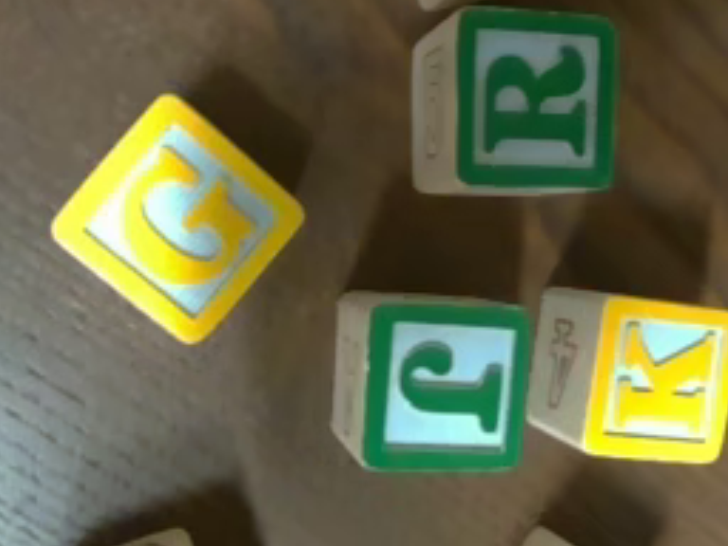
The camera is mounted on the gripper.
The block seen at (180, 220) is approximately 29 mm in width.
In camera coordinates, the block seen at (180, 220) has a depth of 150 mm.
